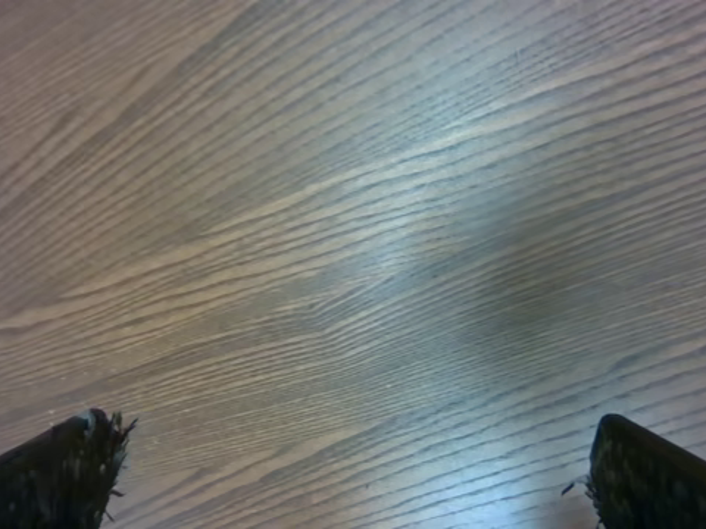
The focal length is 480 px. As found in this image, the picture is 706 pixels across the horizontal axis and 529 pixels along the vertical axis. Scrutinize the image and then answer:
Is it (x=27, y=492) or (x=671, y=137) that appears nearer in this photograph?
(x=27, y=492)

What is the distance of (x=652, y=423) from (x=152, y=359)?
0.342 m

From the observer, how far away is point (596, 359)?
0.925 ft

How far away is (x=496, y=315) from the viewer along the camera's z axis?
293 millimetres

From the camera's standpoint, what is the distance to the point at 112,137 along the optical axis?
0.342 m

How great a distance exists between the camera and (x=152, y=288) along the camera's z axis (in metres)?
0.354

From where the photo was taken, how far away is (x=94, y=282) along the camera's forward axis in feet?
1.201

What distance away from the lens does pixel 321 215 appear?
1.021 feet

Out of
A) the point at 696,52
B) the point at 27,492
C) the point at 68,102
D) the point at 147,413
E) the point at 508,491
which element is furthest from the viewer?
the point at 147,413

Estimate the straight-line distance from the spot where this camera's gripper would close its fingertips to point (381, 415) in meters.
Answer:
0.239

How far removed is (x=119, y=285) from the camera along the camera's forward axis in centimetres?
36.0

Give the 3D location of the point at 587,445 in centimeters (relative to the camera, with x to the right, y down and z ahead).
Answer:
(14.5, 11.3, 29.2)

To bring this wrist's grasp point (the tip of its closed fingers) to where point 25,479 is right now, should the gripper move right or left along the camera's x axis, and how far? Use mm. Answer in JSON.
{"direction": "left", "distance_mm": 49}

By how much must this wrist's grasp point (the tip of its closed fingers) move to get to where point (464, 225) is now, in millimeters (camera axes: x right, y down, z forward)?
(66, -58, 194)

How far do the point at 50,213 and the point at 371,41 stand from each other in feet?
0.893

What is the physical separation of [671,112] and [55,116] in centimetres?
40.5

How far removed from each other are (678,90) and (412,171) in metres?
0.149

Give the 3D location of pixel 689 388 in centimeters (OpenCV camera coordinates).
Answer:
(19.6, 7.2, 27.2)

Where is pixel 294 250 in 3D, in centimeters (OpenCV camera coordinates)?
(-3.9, -0.9, 32.0)

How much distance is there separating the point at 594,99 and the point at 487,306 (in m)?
0.133

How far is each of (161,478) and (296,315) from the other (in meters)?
0.184

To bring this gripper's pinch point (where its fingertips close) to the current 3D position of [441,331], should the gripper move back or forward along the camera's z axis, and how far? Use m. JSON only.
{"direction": "forward", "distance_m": 0.208}

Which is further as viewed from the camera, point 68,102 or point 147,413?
point 147,413

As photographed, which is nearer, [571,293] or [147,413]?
[571,293]

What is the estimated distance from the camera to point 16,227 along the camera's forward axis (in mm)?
377

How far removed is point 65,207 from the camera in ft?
1.187

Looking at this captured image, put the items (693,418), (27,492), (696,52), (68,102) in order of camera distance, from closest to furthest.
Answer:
1. (27,492)
2. (696,52)
3. (693,418)
4. (68,102)
